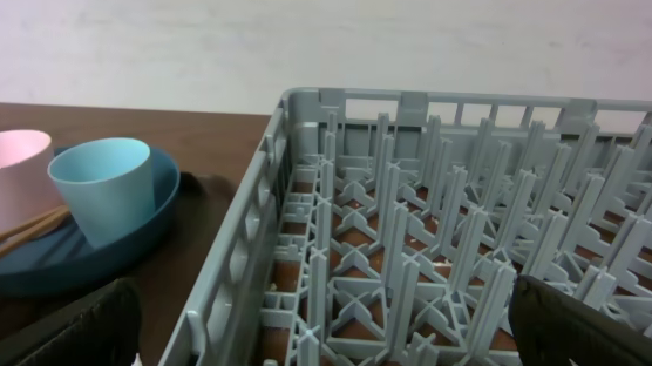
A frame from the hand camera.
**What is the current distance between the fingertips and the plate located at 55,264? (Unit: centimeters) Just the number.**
25.6

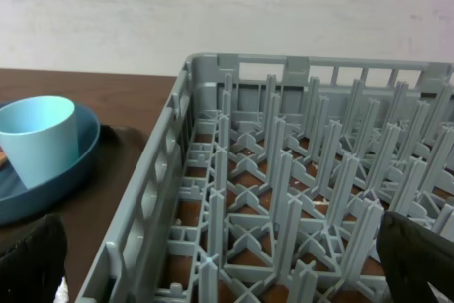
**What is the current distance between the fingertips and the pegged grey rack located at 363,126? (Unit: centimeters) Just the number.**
34.6

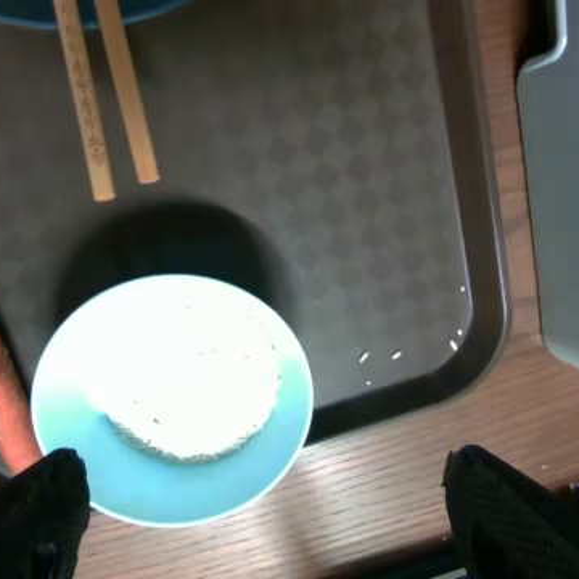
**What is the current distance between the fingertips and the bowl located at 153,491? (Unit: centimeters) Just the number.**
17.2

